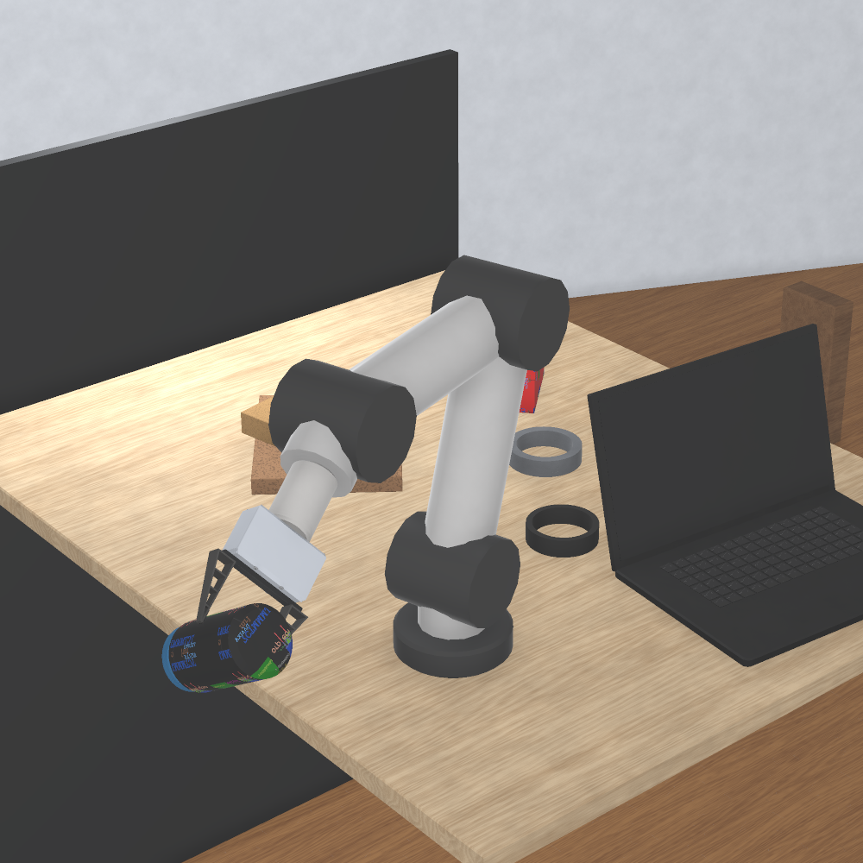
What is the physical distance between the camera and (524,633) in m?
2.378

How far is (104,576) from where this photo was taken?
2525mm

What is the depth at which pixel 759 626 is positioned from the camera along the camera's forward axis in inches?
93.18

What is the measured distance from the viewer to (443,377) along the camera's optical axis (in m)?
2.157

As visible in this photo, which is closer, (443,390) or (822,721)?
(443,390)

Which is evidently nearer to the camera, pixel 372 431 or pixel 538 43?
pixel 372 431

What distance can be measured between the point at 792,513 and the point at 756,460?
3.40 inches

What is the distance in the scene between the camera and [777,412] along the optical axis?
2.585 metres

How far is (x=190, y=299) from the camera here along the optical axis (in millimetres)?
3031

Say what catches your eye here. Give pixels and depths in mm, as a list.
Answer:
- jar [228,649]: 1916 mm

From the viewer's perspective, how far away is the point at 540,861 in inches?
135.16

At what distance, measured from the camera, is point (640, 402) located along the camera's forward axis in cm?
246.6

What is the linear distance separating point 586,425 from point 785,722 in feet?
3.823

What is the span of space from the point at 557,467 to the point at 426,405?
583mm

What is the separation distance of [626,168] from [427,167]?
222.8 cm

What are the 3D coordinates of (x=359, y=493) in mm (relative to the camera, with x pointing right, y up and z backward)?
(-94, -80, -2679)

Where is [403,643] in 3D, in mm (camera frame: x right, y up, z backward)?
(-31, -238, -2307)

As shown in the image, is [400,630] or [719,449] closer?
[400,630]
